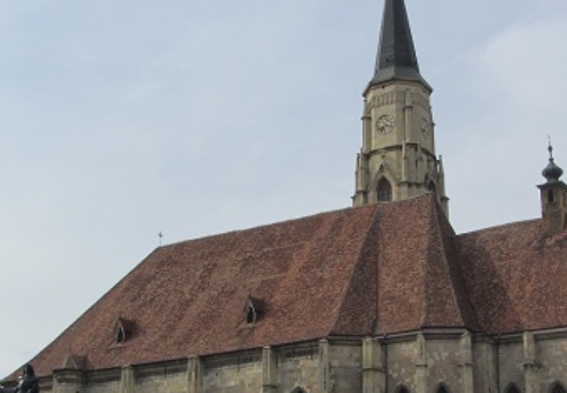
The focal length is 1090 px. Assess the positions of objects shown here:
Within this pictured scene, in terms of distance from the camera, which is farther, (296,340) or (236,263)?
(236,263)

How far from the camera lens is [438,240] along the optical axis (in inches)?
1886

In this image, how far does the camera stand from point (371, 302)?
47206 mm

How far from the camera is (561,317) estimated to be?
4374 cm

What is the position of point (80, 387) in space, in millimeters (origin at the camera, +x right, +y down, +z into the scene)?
(-9884, 9295, 53379)

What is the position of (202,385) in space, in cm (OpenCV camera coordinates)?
(-367, 851, 4906)

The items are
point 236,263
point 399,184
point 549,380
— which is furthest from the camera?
point 399,184

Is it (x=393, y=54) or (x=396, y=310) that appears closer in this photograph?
(x=396, y=310)

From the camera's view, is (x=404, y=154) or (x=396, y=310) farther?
(x=404, y=154)

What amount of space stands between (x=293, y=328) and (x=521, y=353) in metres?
9.94

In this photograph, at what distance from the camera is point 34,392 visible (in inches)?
1243

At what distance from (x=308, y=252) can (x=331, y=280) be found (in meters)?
3.48

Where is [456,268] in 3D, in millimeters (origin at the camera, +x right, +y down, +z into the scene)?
(7725, 3227, 48238)

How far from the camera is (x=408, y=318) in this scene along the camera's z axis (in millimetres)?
45134

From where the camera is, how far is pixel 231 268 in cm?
5484

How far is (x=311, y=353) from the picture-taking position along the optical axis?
151 ft

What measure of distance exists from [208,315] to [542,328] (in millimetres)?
16464

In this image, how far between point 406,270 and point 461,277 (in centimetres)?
261

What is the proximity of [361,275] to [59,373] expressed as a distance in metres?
15.9

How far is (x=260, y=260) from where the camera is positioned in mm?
54030

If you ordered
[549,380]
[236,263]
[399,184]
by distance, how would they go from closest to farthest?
1. [549,380]
2. [236,263]
3. [399,184]

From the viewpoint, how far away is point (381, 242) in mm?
50125

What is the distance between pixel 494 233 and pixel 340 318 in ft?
29.1
